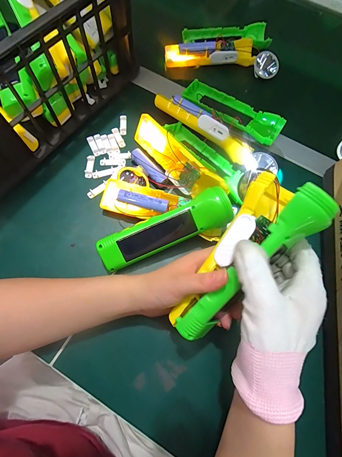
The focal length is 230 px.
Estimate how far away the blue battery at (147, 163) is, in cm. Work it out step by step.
Endpoints: (132, 150), (164, 182)
True size ≈ 6.4 cm
Size in the image = √((164 - 132)² + (182 - 150)²) = 45 px
Depth = focal length × true size / size in the image = 230 × 6.4 / 45 = 32.7 cm
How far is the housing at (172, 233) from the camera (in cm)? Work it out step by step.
Endpoints: (101, 261), (230, 200)
True size ≈ 17.5 cm
Size in the image = √((230 - 101)² + (261 - 200)²) = 143 px
Depth = focal length × true size / size in the image = 230 × 17.5 / 143 = 28.1 cm
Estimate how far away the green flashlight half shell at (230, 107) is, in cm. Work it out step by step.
Endpoints: (185, 88), (279, 134)
True size ≈ 16.6 cm
Size in the image = √((279 - 185)² + (134 - 88)²) = 105 px
Depth = focal length × true size / size in the image = 230 × 16.6 / 105 = 36.4 cm
